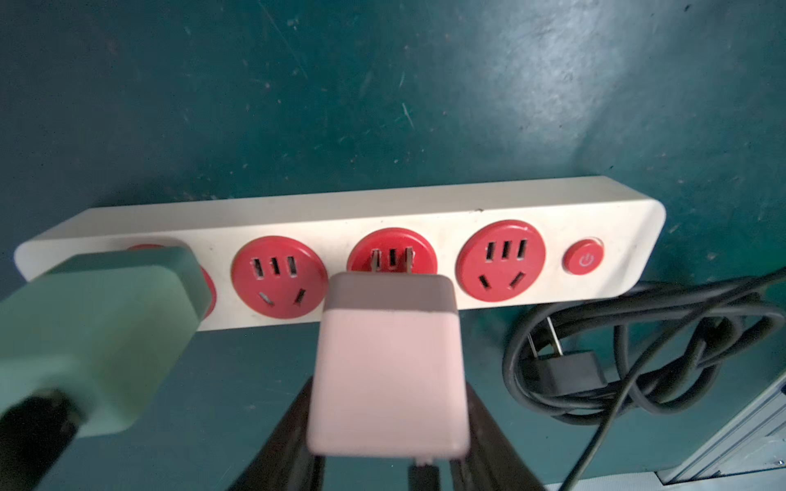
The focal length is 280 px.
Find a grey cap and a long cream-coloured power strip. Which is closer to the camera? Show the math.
Grey cap: at (391, 292), depth ≈ 8.2 cm
Long cream-coloured power strip: at (425, 212), depth ≈ 10.3 cm
Compare the depths: 8.2 < 10.3
Closer: grey cap
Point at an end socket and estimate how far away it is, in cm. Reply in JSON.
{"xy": [211, 285], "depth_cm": 10.9}
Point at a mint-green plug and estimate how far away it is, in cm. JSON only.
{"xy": [107, 331], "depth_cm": 6.7}
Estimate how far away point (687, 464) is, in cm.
36.1
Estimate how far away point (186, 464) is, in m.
0.239
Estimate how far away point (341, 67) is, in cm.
9.8
